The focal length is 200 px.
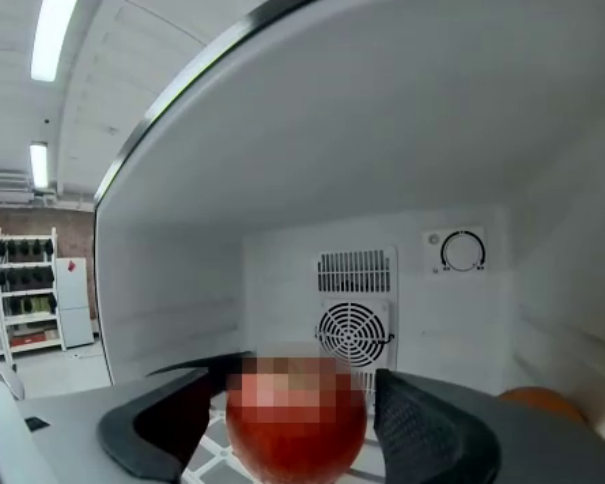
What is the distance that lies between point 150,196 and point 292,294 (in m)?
0.201

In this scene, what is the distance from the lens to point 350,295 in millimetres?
231

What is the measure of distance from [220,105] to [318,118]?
0.130 ft

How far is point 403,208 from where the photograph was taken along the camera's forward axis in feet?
0.657

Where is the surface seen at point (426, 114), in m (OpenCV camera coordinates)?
(0.053, -0.055, 0.076)

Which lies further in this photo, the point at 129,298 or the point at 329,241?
the point at 329,241

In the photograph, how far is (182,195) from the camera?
14.5cm

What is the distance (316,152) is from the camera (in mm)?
108

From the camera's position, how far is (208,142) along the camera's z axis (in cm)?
9.0

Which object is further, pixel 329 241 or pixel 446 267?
pixel 329 241

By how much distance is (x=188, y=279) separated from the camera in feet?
0.756

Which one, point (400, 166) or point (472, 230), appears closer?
point (400, 166)

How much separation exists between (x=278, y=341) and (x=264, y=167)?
0.242 meters

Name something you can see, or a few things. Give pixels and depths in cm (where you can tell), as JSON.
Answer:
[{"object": "red fruit", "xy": [295, 435], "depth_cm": 5.8}, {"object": "orange fruit", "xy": [544, 403]}]

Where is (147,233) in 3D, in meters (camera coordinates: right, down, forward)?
(-0.169, -0.014, 0.191)

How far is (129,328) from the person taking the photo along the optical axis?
160 millimetres

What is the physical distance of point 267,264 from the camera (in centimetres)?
29.4

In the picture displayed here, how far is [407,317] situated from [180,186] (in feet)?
0.793
